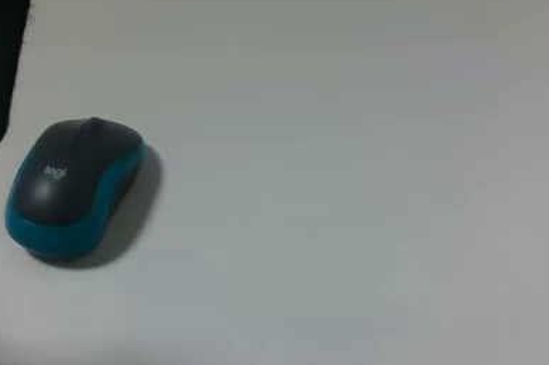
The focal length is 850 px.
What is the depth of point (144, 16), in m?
0.552
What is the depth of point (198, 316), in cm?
42.1
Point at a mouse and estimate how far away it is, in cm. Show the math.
Location: (75, 188)
Opposite edges: (31, 252), (108, 121)
Span in the image = √((108 - 31)² + (252 - 121)²) = 152 px
Real span ≈ 8.4 cm
Depth = focal length · real span / span in the image = 850 · 8.4 / 152 = 47.0 cm
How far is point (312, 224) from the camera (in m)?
0.449
